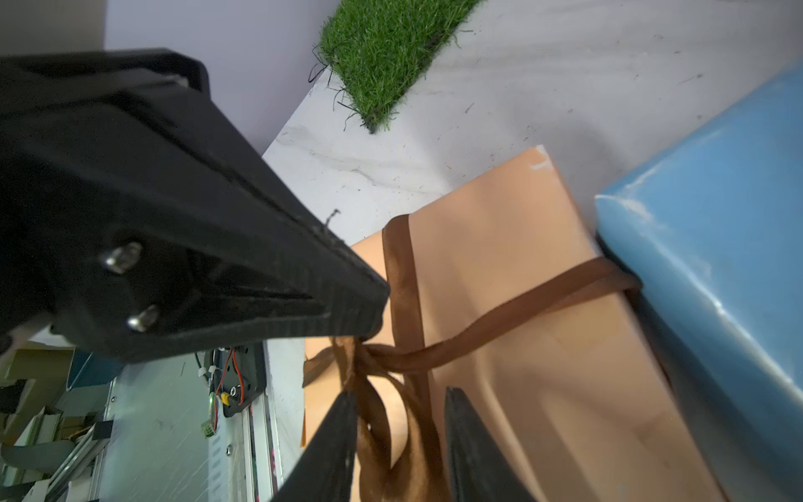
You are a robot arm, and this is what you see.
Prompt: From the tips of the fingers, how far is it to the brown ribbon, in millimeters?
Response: 35 mm

